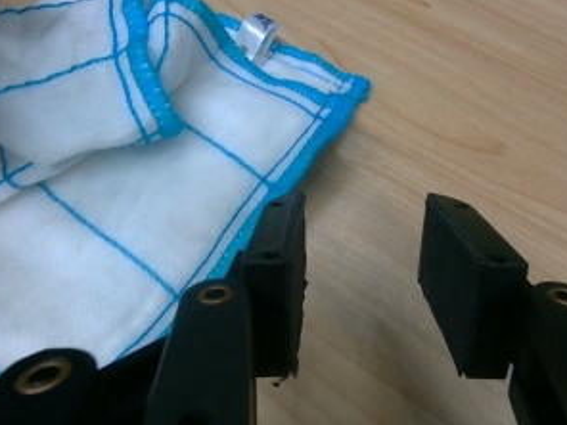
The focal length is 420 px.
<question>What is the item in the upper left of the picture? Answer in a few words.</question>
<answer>A white cloth with blue stitching</answer>
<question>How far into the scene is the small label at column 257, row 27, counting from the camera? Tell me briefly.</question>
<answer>Depth: 18.5cm.</answer>
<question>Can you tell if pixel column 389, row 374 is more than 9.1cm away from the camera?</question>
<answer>Yep.</answer>
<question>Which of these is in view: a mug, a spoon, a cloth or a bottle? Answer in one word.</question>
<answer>Cloth</answer>
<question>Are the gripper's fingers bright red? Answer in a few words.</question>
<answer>No, they are black.</answer>
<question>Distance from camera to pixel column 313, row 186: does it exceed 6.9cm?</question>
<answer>Yep.</answer>
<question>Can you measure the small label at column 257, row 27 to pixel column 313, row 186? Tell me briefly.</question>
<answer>Around 7.9cm.</answer>
